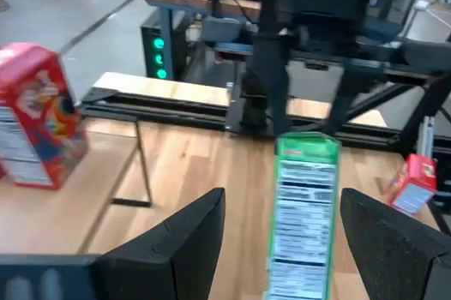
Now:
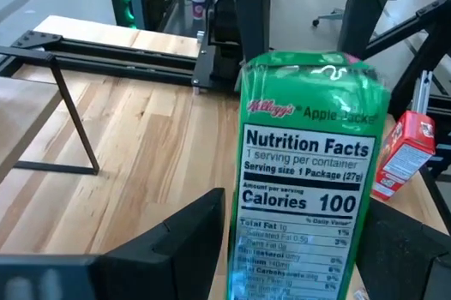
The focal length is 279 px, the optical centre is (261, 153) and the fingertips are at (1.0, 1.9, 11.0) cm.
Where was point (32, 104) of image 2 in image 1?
[119, 154]
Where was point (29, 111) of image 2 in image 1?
[117, 161]
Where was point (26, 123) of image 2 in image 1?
[117, 169]
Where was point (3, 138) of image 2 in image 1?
[103, 181]
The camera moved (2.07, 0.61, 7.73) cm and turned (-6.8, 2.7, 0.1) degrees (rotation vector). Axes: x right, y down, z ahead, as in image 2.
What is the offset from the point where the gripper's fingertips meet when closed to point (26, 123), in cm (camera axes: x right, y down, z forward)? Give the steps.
In image 1: (117, 169)
Lens distortion: small
Without the rotation = (117, 169) rotated by (6.8, -2.7, -0.1) degrees = (100, 136)
Disparity in x = 100 − 26 = 74 px
Pixels from centre = 100 − 261 = -161 px
Depth = (focal length × move right − pixels from centre × move ahead) / disparity = (279 × 2.07 − (-161) × 7.73) / 74 = (577.53 − (-1244.53)) / 74 = 1822.06 / 74 = 24.6 cm
Right of the camera ≈ -21.1 cm
Down from the camera ≈ -2.7 cm
Offset = (right, down, depth) − fingertips = (-21.1, -2.7, 24.6) − (1.0, 1.9, 11.0) = (-22.1, -4.6, 13.6) cm
Between the fingers? no
